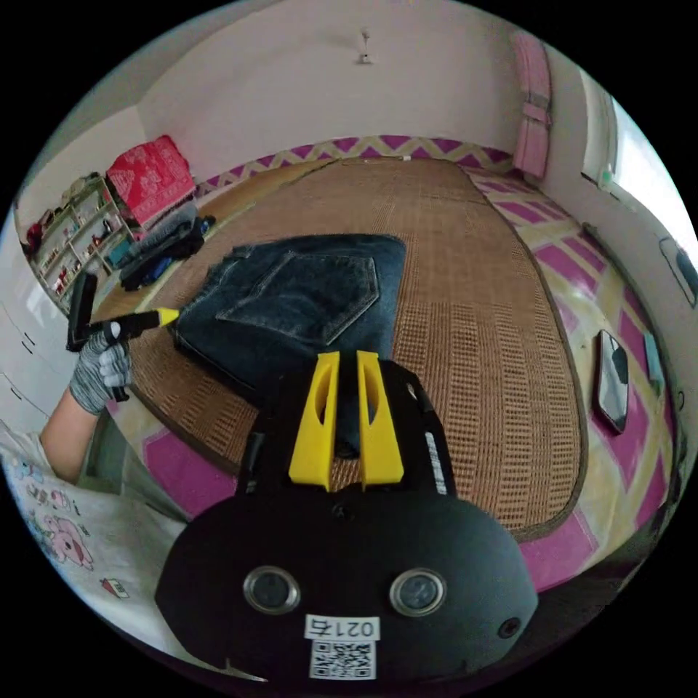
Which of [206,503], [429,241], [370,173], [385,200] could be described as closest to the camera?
[206,503]

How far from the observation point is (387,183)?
751 mm

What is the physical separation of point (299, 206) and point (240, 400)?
0.753m

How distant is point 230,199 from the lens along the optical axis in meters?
1.085

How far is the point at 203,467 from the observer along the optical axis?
0.745 feet

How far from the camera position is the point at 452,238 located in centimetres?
42.7

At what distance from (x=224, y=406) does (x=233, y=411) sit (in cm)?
2.3

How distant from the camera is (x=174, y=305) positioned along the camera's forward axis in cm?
43.2

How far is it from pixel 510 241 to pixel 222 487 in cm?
81.4

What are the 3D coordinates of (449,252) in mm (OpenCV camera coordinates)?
(215, -224, 389)

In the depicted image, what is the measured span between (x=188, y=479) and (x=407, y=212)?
814 mm

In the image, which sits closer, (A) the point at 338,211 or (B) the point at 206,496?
(B) the point at 206,496

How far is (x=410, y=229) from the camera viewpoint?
0.461 metres

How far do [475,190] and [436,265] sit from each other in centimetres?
83.4

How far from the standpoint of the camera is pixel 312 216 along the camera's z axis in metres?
0.581

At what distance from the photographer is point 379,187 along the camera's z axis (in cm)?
71.1

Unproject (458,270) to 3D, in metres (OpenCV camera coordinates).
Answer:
(0.207, -0.165, 0.349)

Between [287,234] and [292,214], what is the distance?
180mm

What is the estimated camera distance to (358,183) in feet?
2.569

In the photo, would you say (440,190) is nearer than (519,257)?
No

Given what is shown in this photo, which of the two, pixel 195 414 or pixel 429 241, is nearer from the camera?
pixel 195 414

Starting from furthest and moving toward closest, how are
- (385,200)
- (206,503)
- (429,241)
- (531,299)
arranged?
1. (385,200)
2. (429,241)
3. (531,299)
4. (206,503)

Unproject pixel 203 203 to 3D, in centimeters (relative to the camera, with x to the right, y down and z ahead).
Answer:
(-150.5, -152.5, 140.9)
